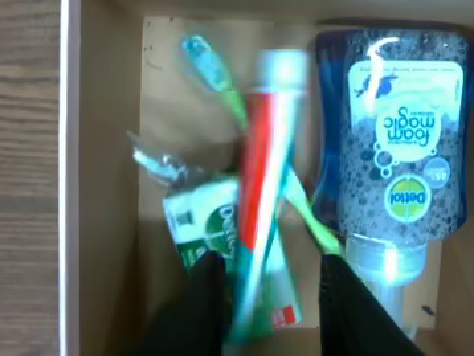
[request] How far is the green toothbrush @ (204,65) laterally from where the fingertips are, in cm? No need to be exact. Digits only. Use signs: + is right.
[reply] -4
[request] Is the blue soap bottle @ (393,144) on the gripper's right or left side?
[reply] right
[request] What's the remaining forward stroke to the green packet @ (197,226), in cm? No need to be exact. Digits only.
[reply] 10
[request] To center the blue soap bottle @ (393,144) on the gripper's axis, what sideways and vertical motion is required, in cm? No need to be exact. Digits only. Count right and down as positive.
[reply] [6, 3]
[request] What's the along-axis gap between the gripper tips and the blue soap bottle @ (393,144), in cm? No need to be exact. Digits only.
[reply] 11
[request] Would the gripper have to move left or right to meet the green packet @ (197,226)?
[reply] left
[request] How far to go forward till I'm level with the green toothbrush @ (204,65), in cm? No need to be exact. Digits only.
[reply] 16
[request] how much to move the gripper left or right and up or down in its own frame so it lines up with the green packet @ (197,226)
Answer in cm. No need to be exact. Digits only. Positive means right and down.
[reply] [-4, 7]
